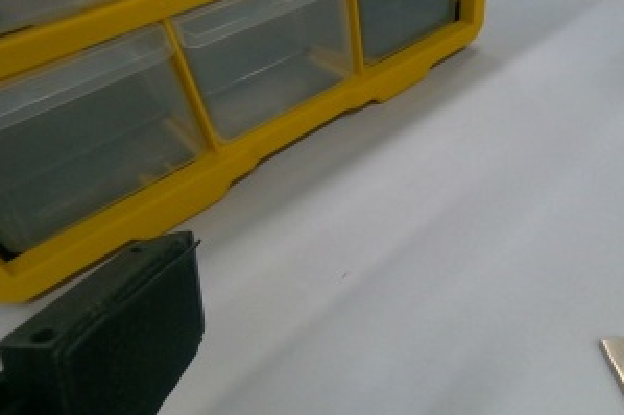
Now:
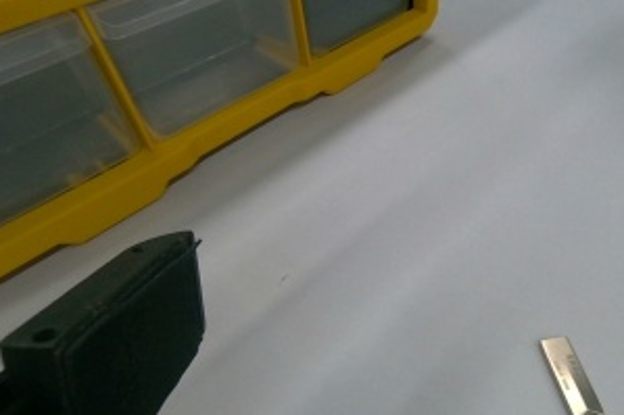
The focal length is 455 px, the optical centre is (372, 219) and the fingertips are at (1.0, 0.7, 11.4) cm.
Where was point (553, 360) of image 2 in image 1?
[615, 359]
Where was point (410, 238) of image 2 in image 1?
[464, 240]
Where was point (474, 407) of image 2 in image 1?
[538, 402]
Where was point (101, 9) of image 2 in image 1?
[183, 20]
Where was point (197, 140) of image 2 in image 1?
[257, 144]
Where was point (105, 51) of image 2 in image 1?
[184, 58]
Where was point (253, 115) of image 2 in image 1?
[309, 121]
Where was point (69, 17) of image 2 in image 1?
[156, 28]
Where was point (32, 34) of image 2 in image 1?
[125, 43]
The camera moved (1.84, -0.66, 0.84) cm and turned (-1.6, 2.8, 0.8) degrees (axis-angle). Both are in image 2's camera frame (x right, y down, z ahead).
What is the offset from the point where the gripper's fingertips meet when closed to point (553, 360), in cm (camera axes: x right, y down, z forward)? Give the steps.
Same point in image 1: (615, 359)
Lens distortion: small
With the camera's turn undone = (615, 359) rotated by (1.6, -2.8, -0.8) degrees = (587, 339)
Parallax in x = 587 - 553 = 34 px
Pixels from centre = 587 - 372 = 215 px
Depth = (focal length * move right - pixels from centre * move ahead) / parallax = (455 * 1.84 - 215 * 0.84) / 34 = (837.2 - 180.6) / 34 = 656.6 / 34 = 19.3 cm
Right of the camera = (x - centre x) * depth / focal length = (553 - 372) * 19.3 / 455 = 7.7 cm
Down from the camera = (y - centre y) * depth / focal length = (360 - 219) * 19.3 / 455 = 6.0 cm
From the fingertips = (right, down, depth) - fingertips = (7.7, 6.0, 19.3) - (1.0, 0.7, 11.4) = (6.7, 5.3, 7.9) cm
If I closed now, would that point be between the fingertips? no
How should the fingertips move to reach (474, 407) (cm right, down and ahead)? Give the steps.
Same point in image 1: (538, 402)
Lens distortion: small
With the camera's turn undone = (538, 402) rotated by (1.6, -2.8, -0.8) degrees = (514, 382)
Parallax in x = 514 - 474 = 40 px
Pixels from centre = 514 - 372 = 142 px
Depth = (focal length * move right - pixels from centre * move ahead) / parallax = (455 * 1.84 - 142 * 0.84) / 40 = (837.2 - 119.28) / 40 = 717.92 / 40 = 17.9 cm
Right of the camera = (x - centre x) * depth / focal length = (474 - 372) * 17.9 / 455 = 4.0 cm
Down from the camera = (y - centre y) * depth / focal length = (407 - 219) * 17.9 / 455 = 7.4 cm
From the fingertips = (right, down, depth) - fingertips = (4.0, 7.4, 17.9) - (1.0, 0.7, 11.4) = (3.0, 6.7, 6.5) cm
If I closed now, would that point be between the fingertips? no
